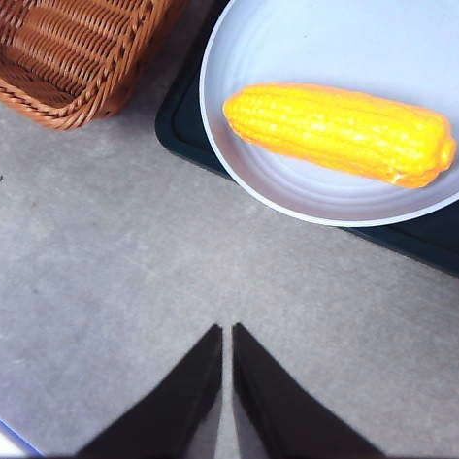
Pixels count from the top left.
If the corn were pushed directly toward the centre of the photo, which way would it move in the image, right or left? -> left
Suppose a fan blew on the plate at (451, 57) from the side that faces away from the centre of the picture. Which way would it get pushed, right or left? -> left
